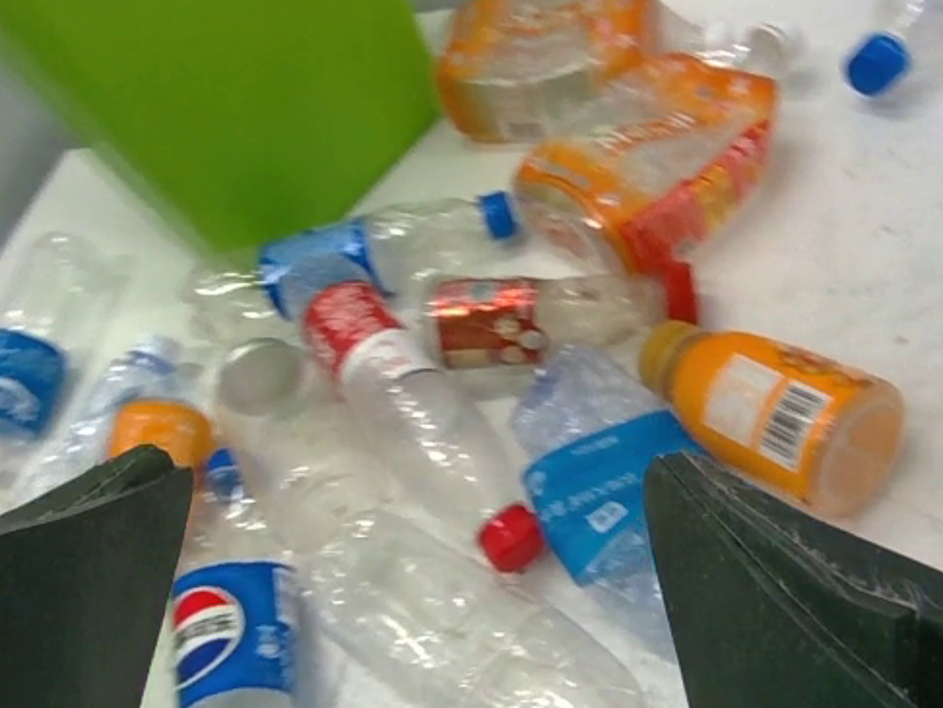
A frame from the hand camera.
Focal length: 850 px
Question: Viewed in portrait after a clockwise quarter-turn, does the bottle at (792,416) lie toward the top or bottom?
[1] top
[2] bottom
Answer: 2

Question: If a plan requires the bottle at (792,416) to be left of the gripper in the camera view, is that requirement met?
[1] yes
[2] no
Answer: 2

